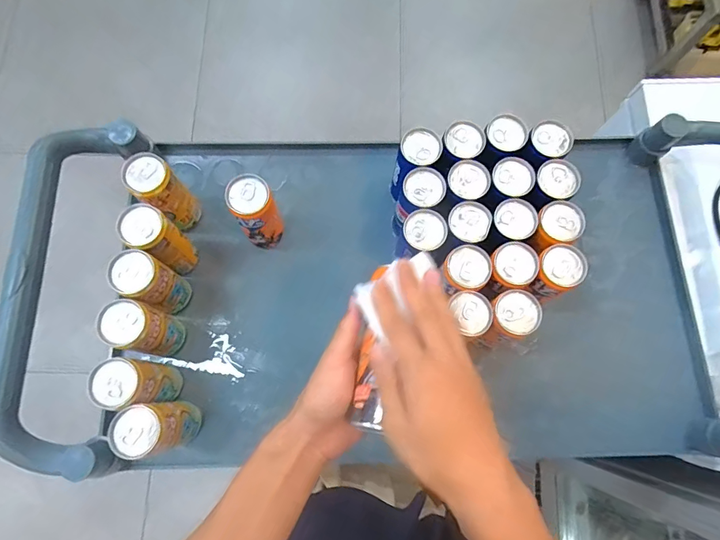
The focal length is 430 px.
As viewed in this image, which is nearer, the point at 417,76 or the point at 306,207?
the point at 306,207

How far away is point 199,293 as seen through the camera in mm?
659

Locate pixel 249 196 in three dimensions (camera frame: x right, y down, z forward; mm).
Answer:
(-137, -91, 537)

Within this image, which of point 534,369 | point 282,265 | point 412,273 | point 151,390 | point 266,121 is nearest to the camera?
point 412,273

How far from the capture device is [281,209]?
679 mm

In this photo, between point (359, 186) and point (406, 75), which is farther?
point (406, 75)

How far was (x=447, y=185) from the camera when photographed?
1.801ft

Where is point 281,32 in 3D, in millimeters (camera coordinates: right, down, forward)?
(-329, -1002, 1822)

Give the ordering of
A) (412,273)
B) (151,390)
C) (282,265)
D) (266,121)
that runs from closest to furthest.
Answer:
(412,273) < (151,390) < (282,265) < (266,121)

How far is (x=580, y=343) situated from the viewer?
25.01 inches

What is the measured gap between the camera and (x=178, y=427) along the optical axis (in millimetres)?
511

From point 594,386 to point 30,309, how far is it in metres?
0.757

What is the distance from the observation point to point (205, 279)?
0.662 meters

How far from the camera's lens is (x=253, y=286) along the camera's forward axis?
669 millimetres

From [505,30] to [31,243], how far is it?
73.61 inches

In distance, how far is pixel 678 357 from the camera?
622 millimetres

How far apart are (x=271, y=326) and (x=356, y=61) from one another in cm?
153.2

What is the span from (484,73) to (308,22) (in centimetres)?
78.9

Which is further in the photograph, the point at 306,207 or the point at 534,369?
the point at 306,207

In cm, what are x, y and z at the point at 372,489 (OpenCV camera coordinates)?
(1.7, 31.0, 60.9)

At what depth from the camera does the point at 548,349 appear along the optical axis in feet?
2.073

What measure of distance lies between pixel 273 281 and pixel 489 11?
1.668 metres

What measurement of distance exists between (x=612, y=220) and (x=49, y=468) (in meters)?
0.836
